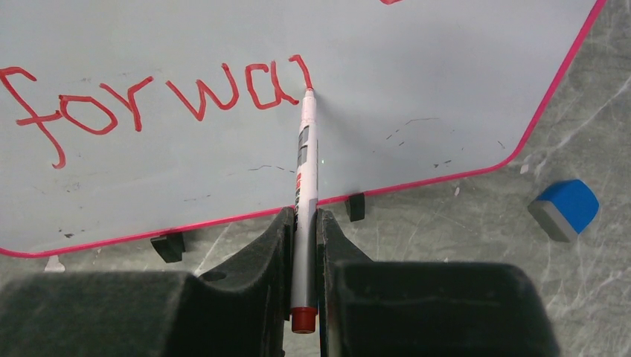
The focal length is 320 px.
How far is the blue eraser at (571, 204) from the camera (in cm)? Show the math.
Real size ≈ 5.6 cm
Edges: (543, 229), (589, 189)
Size in pixels = √((589 - 543)² + (229 - 189)²) = 61 px
Distance from the camera = focal length × real size / size in pixels = 320 × 5.6 / 61 = 29.4 cm
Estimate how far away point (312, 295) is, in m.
0.108
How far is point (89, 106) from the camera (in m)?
0.170
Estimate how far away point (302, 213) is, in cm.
13.6
